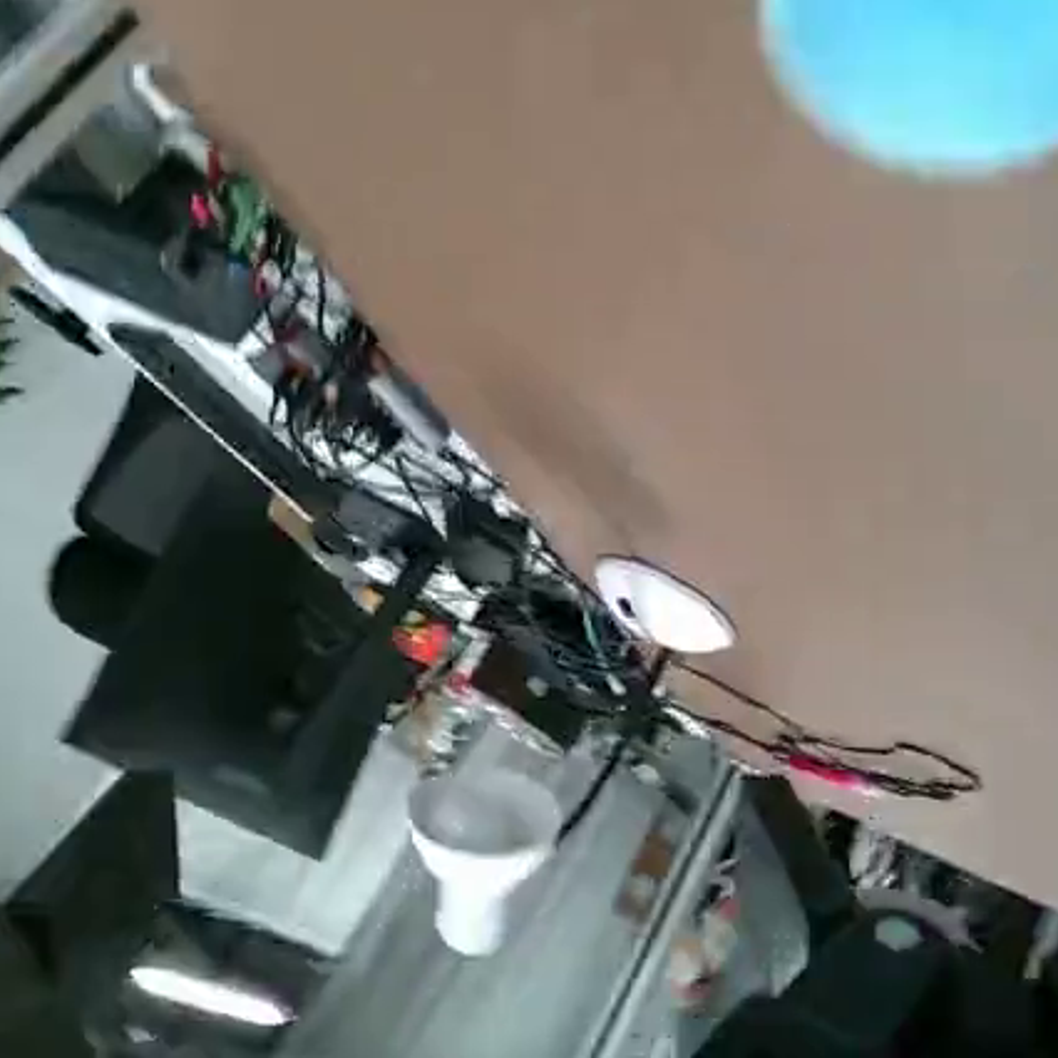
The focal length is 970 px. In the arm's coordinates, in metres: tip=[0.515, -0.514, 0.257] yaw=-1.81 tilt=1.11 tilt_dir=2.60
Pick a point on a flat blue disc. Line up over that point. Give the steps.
Flat blue disc: pixel (959, 3)
Going straight down, the gripper lands at: (936, 3)
Offset right in the picture: about 0.004 m
Offset up in the picture: about 0.000 m
Picture right, in the arm's axes = (cos(yaw), sin(yaw)) = (cos(-1.81), sin(-1.81)) = (-0.237, -0.972)
Picture up, in the arm's axes = (-sin(yaw), cos(yaw)) = (0.972, -0.237)
Move = offset right * picture right + offset up * picture up = 0.004 * (-0.237, -0.972) + 0.000 * (0.972, -0.237) = (-0.001, -0.004) m
Target = tip + move = (0.515, -0.514) + (-0.001, -0.004) = (0.514, -0.518) m
Distance to move = sqrt((-0.001)^2 + (-0.004)^2) = 0.004 m
Already lined up (within 0.02 m)? 0.004 < 0.02, so yes
